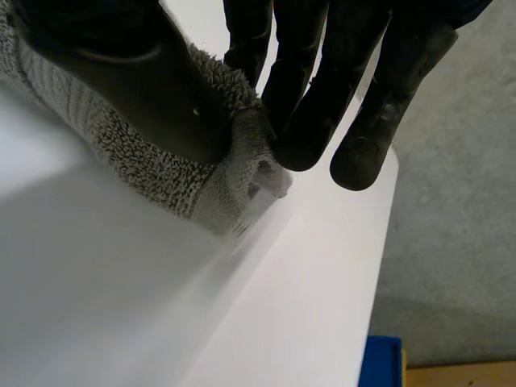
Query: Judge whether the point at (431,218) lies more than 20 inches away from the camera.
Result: yes
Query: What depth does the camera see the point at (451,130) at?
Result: It's 58 centimeters away.
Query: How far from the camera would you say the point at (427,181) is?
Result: The depth is 65 centimeters.
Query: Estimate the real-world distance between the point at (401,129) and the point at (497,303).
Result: About 48 centimeters apart.
